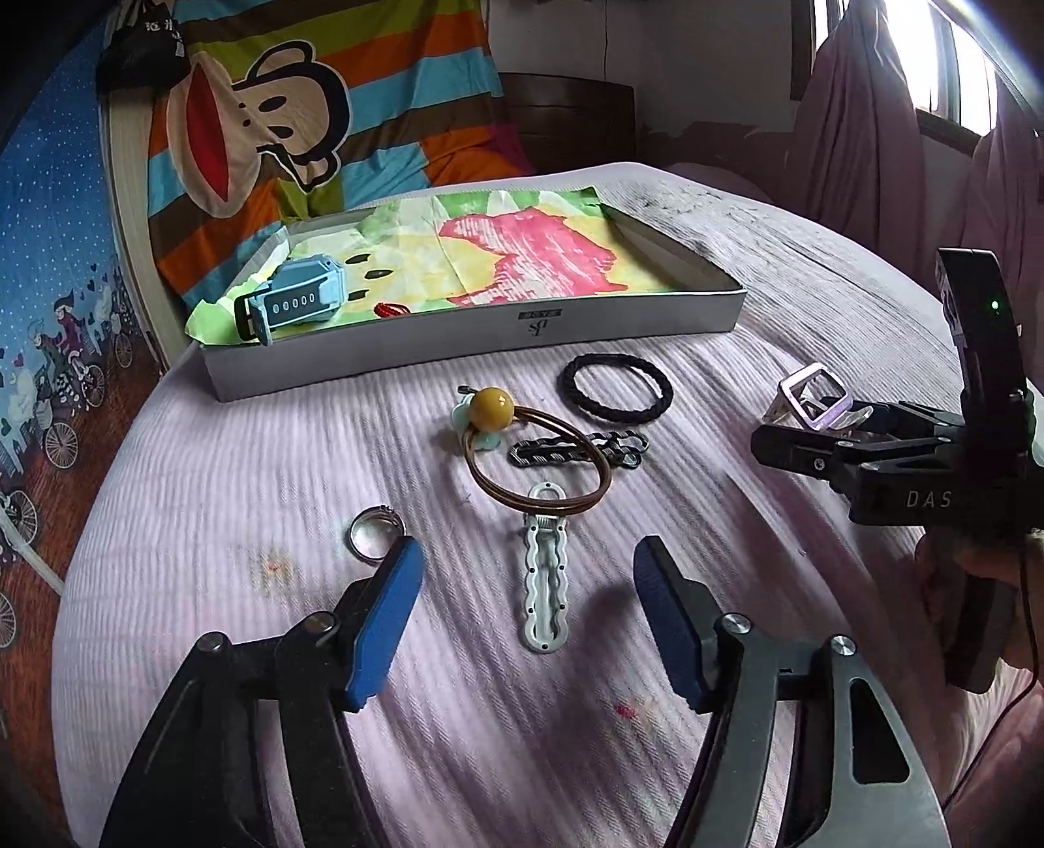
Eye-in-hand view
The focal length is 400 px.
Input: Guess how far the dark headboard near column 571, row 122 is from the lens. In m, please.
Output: 1.282 m
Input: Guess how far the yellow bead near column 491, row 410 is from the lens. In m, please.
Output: 0.153 m
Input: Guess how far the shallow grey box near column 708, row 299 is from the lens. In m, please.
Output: 0.225 m
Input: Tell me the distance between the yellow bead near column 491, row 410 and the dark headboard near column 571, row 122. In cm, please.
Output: 174.9 cm
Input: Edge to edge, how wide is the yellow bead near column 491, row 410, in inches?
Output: 0.7 in
